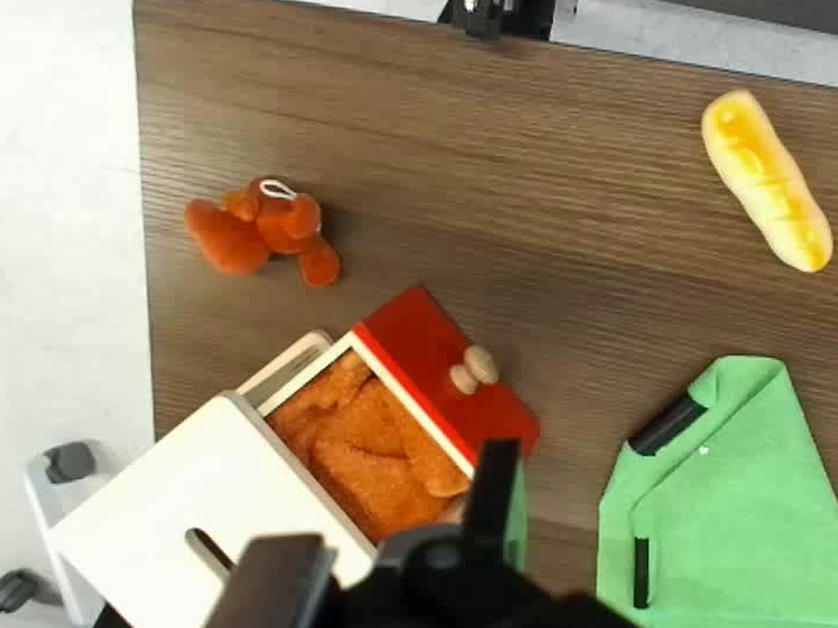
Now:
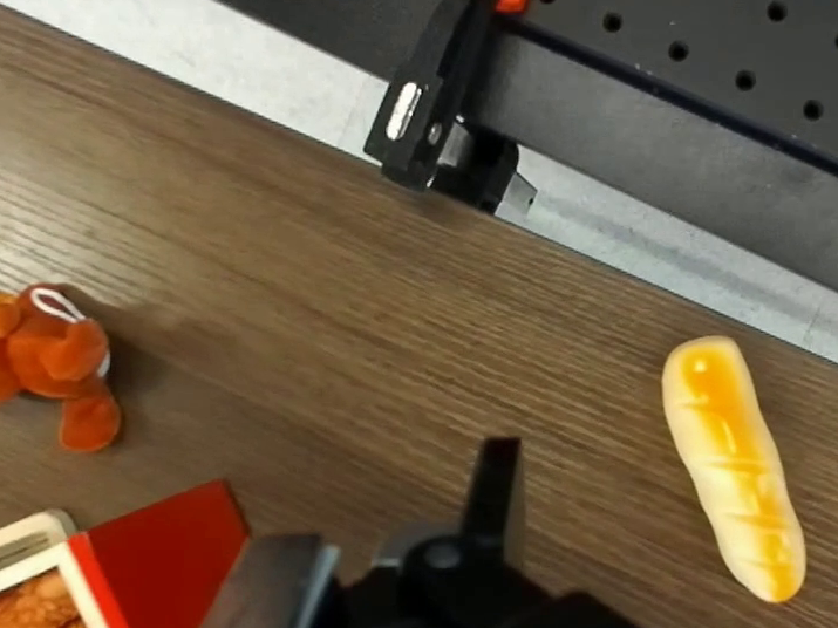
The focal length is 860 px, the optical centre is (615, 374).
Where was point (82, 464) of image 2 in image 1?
[323, 296]
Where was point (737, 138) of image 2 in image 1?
out of view
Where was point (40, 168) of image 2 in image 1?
[227, 94]
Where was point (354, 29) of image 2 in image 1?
out of view
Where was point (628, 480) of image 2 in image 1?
[695, 214]
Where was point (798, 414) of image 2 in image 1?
[808, 133]
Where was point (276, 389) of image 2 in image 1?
[434, 211]
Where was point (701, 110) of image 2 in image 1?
out of view
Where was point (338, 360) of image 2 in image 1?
[471, 179]
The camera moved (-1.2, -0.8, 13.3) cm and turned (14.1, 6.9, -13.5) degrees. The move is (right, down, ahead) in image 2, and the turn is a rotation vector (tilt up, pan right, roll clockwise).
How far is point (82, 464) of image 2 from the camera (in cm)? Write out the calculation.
In image 1: (323, 296)
Lens distortion: small
Corrected for the turn = (323, 296) rotated by (-14.1, -6.9, 13.5) degrees = (206, 426)
Disparity in x = 206 − 82 = 124 px
Pixels from centre = 206 − 615 = -409 px
Depth = (focal length × move right − pixels from centre × move ahead) ÷ disparity = (860 × (-1.2) − (-409) × 13.3) ÷ 124 = (-1032 − (-5439.7)) ÷ 124 = 4407.7 ÷ 124 = 35.5 cm
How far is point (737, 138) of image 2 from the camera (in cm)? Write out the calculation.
In image 1: out of view, so can't triangulate
Estimated depth ≈ 31.6 cm
